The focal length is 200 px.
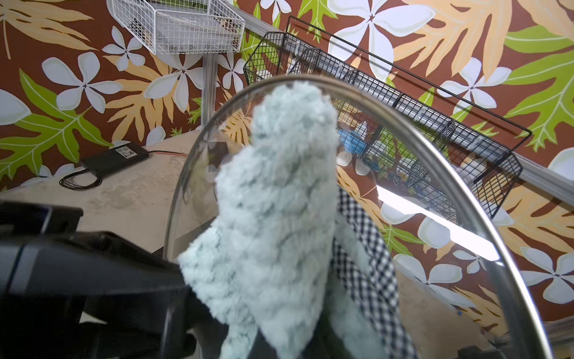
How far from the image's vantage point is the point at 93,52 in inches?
18.75

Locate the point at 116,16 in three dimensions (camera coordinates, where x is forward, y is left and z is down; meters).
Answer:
(0.461, 0.390, -0.347)

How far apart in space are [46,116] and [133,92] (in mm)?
196

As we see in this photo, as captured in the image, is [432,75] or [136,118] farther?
[136,118]

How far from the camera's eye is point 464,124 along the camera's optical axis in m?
0.438

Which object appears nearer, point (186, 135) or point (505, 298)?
point (505, 298)

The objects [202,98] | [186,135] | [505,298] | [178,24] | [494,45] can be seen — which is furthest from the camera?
[202,98]

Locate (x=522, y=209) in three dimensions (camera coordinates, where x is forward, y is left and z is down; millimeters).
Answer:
(446, -512, 61)

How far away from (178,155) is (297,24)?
1.697 feet

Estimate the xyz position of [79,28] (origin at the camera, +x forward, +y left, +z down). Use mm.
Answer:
(437, 452, -305)

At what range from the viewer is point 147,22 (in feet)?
1.353

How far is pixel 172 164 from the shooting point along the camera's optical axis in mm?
645

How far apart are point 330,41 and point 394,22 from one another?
0.144 metres

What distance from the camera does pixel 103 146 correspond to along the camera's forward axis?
611 millimetres

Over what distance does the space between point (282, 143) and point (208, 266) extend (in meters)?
0.061

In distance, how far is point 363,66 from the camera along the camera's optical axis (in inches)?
19.54

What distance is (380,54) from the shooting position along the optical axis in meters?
0.470

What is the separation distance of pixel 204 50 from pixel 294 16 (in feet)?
0.822

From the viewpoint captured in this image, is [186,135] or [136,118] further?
[186,135]

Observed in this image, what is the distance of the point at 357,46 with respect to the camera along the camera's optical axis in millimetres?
460

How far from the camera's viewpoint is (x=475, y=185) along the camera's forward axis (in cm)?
45.4

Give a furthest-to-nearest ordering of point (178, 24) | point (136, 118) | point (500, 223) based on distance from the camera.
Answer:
point (136, 118) → point (500, 223) → point (178, 24)

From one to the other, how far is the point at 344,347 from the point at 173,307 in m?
0.084
